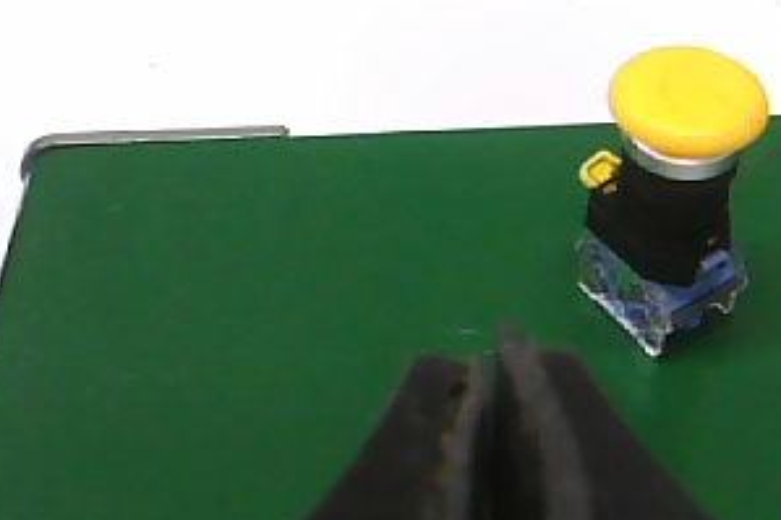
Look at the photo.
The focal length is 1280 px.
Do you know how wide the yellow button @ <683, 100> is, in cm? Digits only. 3.6
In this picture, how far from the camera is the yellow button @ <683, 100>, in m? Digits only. 0.302
